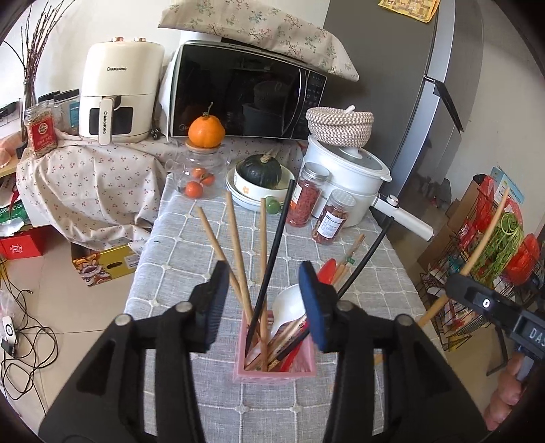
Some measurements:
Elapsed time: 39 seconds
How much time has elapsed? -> 39 seconds have elapsed.
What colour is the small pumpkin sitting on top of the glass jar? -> The small pumpkin on the jar is orange.
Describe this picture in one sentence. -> Black gripper fingers reach toward a holder full of utensils on a checked tablecloth, with jars, small pumpkins, a rice cooker and a microwave behind it.
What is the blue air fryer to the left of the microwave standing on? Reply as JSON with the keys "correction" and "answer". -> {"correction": "The air fryer is white or cream, not blue.", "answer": "It stands on a surface covered with a pale patterned cloth."}
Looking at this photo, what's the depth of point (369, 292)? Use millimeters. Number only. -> 374
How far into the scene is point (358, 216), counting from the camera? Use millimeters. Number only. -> 507
